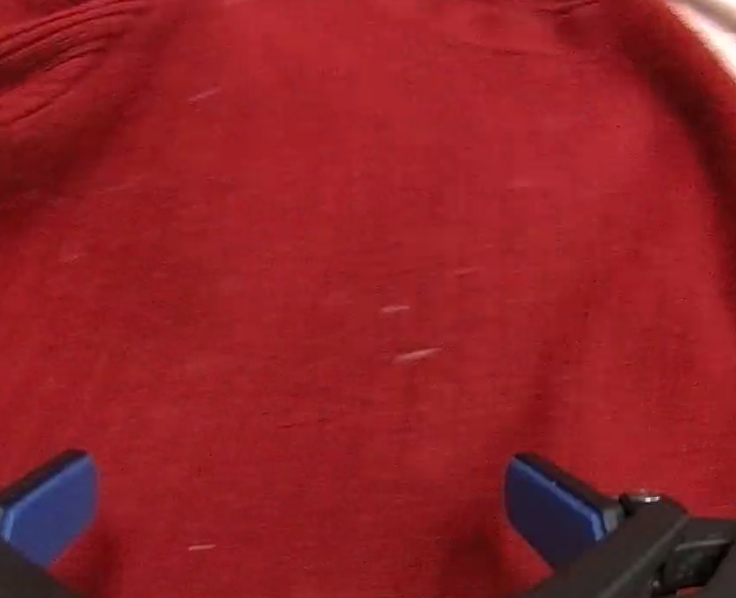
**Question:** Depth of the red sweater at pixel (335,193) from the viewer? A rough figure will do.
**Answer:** 215 mm

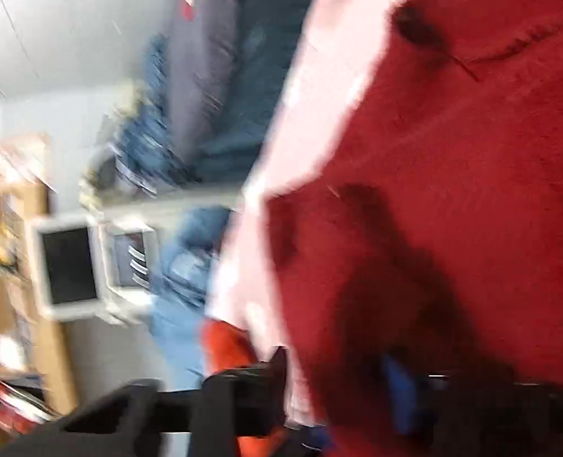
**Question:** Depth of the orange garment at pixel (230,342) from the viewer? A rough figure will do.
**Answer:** 604 mm

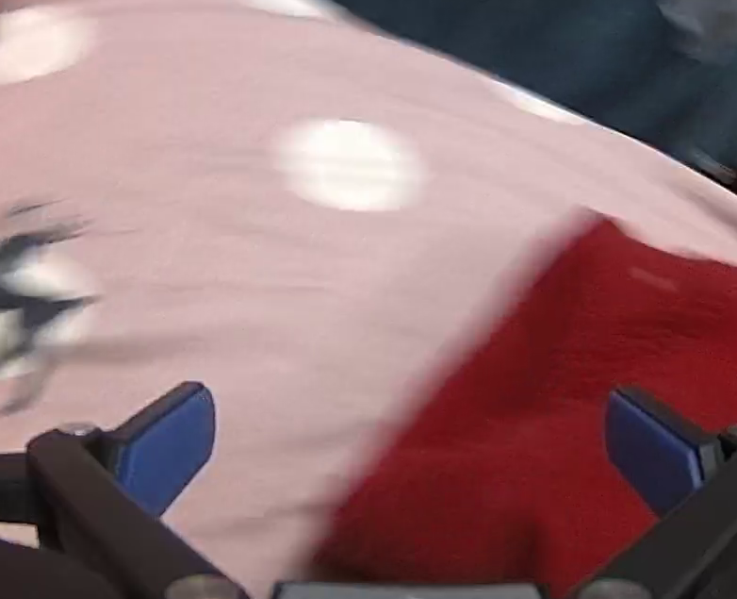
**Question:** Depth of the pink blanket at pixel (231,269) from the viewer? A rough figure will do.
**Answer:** 292 mm

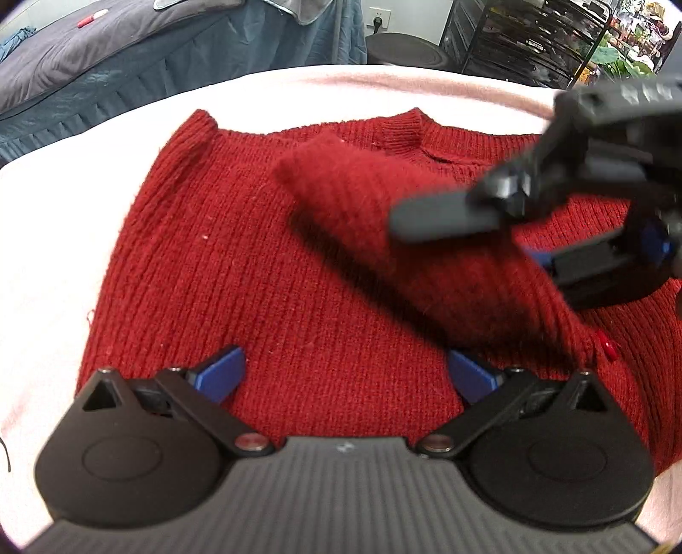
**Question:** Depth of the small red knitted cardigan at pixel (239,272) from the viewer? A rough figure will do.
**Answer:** 140 mm

